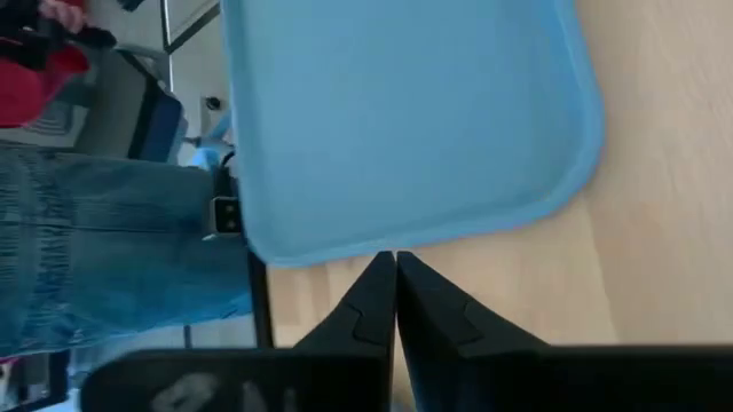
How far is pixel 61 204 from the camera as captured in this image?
0.406m

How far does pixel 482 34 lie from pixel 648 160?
155 millimetres

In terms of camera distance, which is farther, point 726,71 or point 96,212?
point 96,212

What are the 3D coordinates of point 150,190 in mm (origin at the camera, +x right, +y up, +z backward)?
(-274, 21, -469)

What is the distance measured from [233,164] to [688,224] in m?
0.460

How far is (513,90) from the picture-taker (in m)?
0.286

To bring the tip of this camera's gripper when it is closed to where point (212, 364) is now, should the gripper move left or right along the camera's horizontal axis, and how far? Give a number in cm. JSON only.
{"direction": "left", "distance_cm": 2.5}

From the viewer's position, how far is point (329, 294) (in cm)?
39.6

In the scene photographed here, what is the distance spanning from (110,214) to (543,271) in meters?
0.465

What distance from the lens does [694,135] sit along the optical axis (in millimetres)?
221

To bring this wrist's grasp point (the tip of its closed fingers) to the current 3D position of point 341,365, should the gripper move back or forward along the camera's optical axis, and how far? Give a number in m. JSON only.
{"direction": "back", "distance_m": 0.075}

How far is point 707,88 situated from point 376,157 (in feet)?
0.795

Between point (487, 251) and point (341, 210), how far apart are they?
158 mm

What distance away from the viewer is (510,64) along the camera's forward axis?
0.943ft

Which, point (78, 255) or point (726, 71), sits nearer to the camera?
point (726, 71)

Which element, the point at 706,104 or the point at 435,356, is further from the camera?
the point at 706,104

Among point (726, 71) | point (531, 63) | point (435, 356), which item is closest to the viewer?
point (435, 356)

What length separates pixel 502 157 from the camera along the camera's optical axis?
29.0 centimetres

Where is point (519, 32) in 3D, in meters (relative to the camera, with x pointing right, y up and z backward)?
(0.118, 0.135, -0.284)

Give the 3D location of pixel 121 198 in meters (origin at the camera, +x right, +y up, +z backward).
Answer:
(-0.297, 0.011, -0.447)

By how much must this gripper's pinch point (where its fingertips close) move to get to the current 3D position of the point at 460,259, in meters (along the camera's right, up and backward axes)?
(0.068, -0.024, -0.197)

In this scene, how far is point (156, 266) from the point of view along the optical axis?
0.462m

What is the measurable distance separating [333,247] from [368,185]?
7.6 centimetres

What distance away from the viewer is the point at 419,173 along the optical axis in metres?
0.334

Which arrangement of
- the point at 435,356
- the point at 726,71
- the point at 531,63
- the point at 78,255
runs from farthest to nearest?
1. the point at 78,255
2. the point at 531,63
3. the point at 726,71
4. the point at 435,356

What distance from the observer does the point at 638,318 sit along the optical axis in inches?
9.24

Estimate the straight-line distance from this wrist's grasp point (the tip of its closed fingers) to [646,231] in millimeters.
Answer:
209
